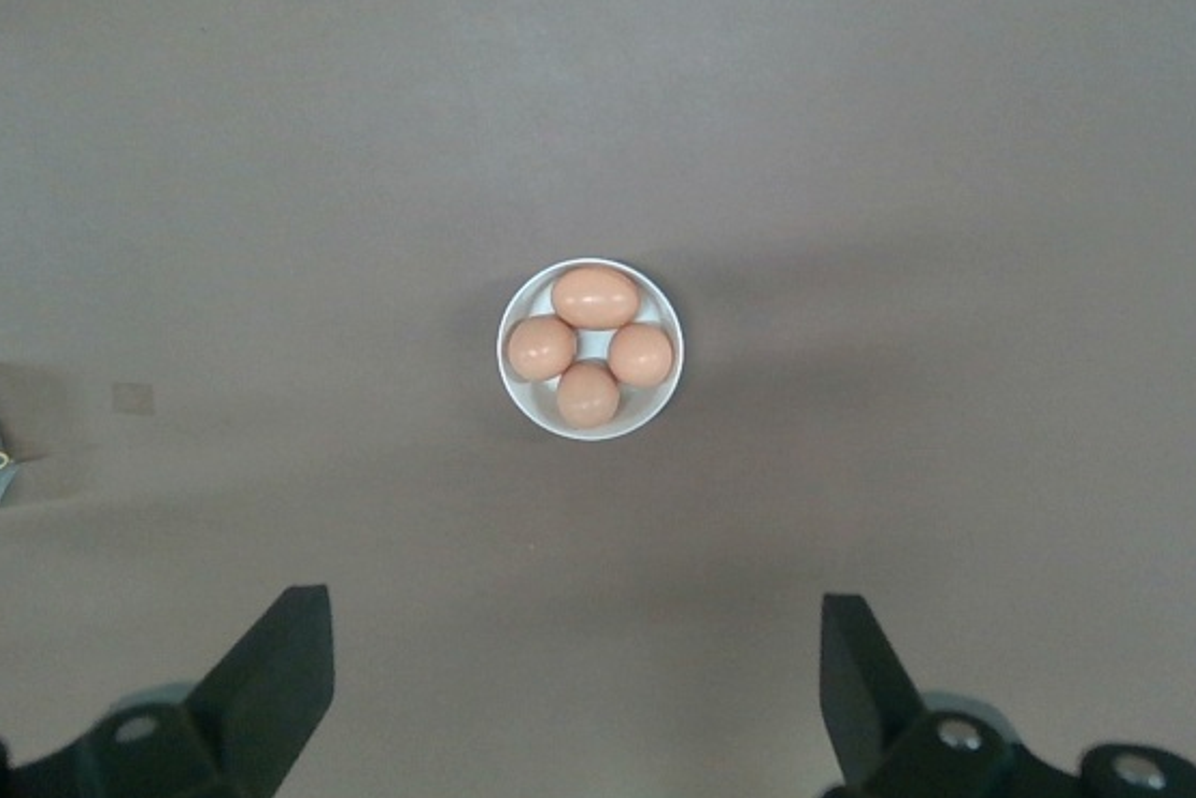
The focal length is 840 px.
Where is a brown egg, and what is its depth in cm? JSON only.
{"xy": [588, 396], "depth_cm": 52.8}
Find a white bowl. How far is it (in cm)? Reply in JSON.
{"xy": [536, 396], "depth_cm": 54.8}
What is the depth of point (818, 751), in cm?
62.7
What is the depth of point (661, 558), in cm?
60.2
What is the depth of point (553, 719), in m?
0.628
